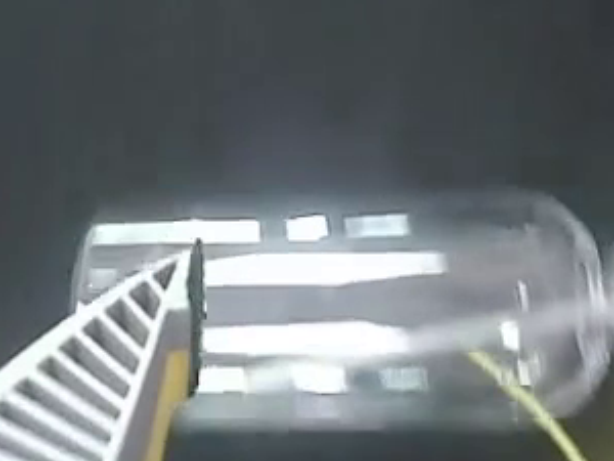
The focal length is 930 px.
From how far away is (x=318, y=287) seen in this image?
0.639 ft

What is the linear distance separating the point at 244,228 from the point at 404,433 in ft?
0.18

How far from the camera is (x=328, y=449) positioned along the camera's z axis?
0.616ft

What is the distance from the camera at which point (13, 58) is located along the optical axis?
0.736ft

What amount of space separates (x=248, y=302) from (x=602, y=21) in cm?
9.6

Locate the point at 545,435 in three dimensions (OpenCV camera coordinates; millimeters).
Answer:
(45, 38, 180)

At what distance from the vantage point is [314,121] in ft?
0.67

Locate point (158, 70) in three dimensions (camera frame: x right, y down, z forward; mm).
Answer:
(-35, -37, 215)

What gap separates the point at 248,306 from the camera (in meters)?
0.20

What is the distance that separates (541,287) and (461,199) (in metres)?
0.02

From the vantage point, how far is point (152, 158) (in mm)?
211

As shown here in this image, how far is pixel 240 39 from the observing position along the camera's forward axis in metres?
0.21

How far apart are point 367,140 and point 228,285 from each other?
0.141 ft

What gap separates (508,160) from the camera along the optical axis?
193mm

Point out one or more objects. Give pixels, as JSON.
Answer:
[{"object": "clear bottle", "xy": [342, 310]}]
